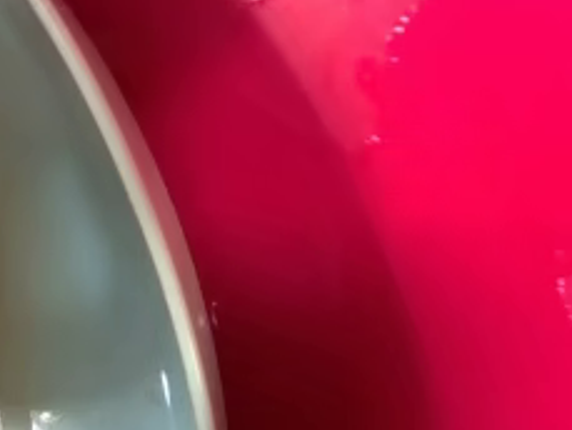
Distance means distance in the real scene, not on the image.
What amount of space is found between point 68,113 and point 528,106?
47mm

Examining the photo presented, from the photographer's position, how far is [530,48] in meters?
0.077

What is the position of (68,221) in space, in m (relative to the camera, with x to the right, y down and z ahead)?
(-0.025, 0.001, 0.090)

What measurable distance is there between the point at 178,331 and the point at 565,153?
0.142 feet

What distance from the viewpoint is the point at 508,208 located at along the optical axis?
0.080 metres

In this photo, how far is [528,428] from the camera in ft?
0.275

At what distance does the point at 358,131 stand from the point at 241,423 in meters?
0.036

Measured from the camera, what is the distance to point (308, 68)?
0.274 ft

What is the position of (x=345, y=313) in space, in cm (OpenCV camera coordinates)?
(0.6, 1.1, 8.7)

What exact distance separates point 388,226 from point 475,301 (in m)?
0.011

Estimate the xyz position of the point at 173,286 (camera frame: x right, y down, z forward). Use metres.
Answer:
(-0.012, 0.008, 0.088)

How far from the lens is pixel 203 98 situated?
0.088 m

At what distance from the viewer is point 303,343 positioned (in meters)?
0.089

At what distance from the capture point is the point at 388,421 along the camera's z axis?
88 millimetres

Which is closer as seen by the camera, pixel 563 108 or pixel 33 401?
pixel 563 108

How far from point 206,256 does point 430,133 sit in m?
0.028

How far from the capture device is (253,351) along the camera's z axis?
0.299 ft

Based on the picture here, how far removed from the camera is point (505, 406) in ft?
0.276
